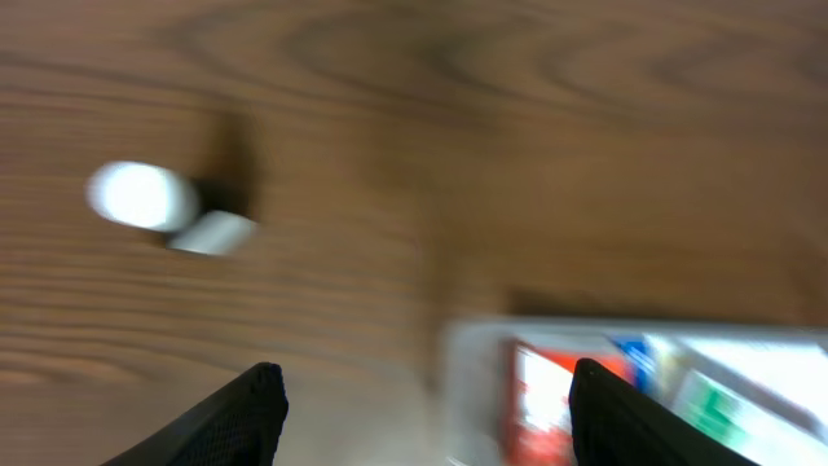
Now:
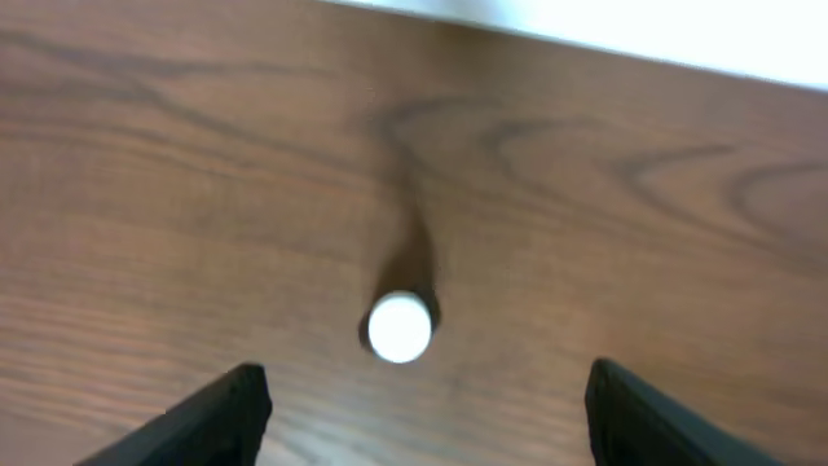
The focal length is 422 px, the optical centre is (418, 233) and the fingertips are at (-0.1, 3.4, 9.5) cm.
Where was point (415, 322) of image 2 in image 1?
[152, 184]
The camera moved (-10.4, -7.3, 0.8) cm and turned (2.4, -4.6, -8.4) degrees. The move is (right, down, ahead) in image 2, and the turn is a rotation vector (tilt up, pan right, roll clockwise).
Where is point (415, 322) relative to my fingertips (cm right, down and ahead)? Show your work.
In image 1: (152, 184)
Lens distortion: small
Without the rotation = (152, 184) rotated by (-2.4, 4.6, 8.4) degrees = (206, 170)
Shift in x = 206 − 415 = -209 px
Pixels from centre = 206 − 418 = -212 px
Depth = (focal length × move right − pixels from centre × move ahead) ÷ shift = (422 × (-10.4) − (-212) × 0.8) ÷ (-209) = (-4388.8 − (-169.6)) ÷ (-209) = -4219.2 ÷ (-209) = 20.2 cm
Right of the camera = (x − centre x) × depth ÷ focal length = (415 − 418) × 20.2 ÷ 422 = -0.1 cm
Down from the camera = (y − centre y) × depth ÷ focal length = (322 − 233) × 20.2 ÷ 422 = 4.3 cm
From the fingertips = (right, down, depth) − fingertips = (-0.1, 4.3, 20.2) − (-0.1, 3.4, 9.5) = (0.0, 0.9, 10.7) cm
Between the fingers? no
